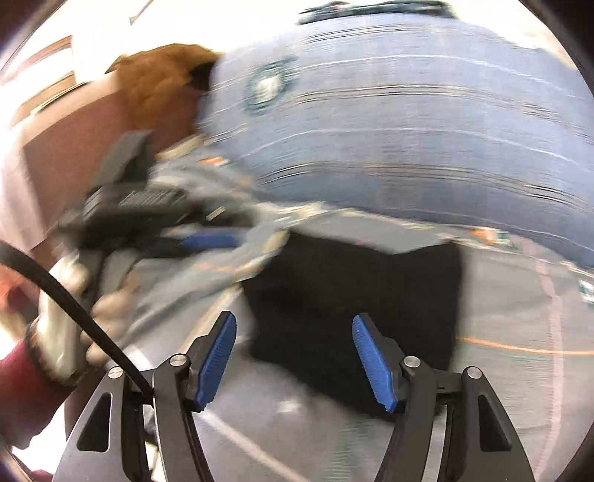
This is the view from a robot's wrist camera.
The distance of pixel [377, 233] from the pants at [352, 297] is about 0.139 meters.
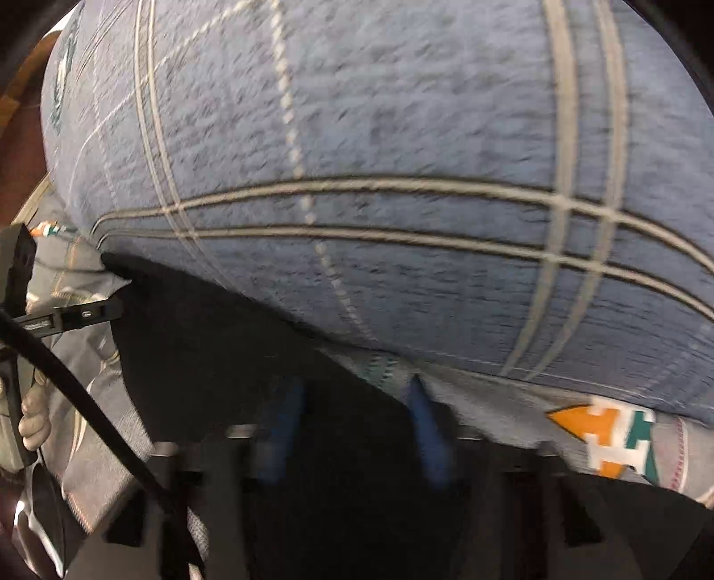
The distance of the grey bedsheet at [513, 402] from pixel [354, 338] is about 0.092 meters.
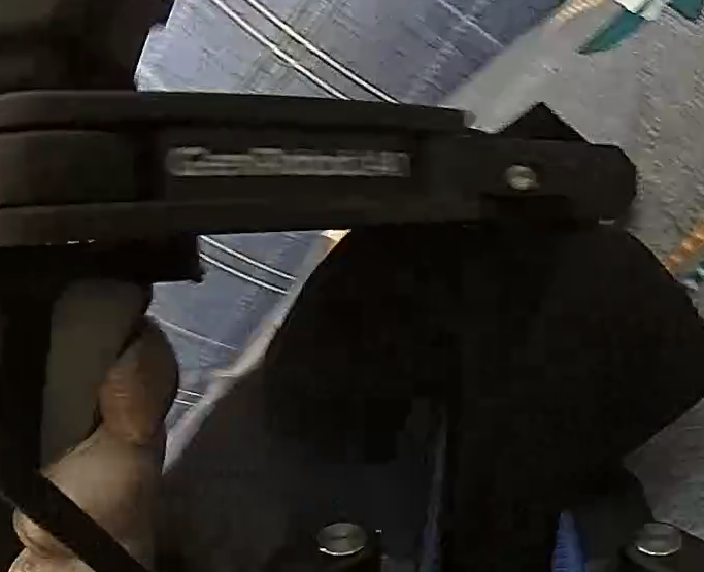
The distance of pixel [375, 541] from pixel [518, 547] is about 0.053 meters.
